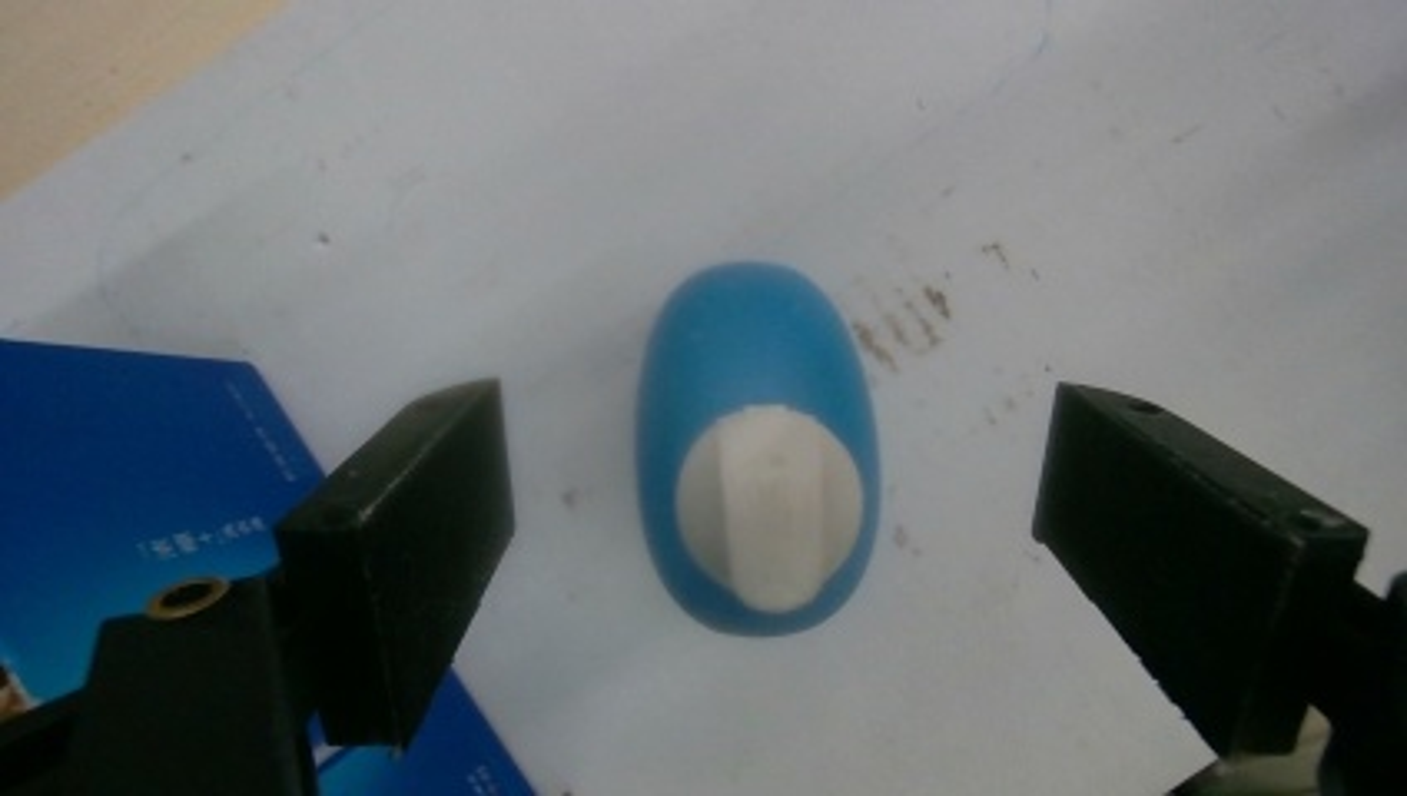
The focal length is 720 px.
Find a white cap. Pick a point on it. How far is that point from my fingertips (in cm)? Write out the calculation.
Where the fingertips would meet: at (765, 446), depth: about 11.4 cm
White cap: at (768, 495), depth: about 11.7 cm
Forward = object depth - fingertip depth = 11.7 - 11.4 = 0.3 cm
Right of the fingertips: about 0.1 cm
Down from the fingertips: about 0.8 cm
Total distance = sqrt(forward^2 + right^2 + down^2) = sqrt(0.3^2 + 0.1^2 + 0.8^2) = 0.9 cm
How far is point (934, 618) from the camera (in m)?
0.315
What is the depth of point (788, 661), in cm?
31.6
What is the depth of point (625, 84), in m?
0.310
